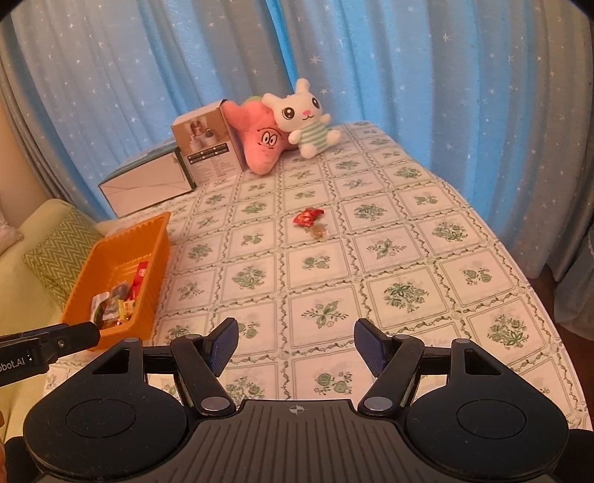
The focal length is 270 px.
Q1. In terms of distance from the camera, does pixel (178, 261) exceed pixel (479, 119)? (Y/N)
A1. N

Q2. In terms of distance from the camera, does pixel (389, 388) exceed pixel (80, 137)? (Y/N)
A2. N

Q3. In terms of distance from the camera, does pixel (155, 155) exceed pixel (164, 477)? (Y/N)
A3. Y

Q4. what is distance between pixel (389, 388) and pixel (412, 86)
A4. around 0.913 m

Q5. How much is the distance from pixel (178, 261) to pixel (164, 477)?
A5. around 0.492 m

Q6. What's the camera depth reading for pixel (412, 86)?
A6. around 0.693 m

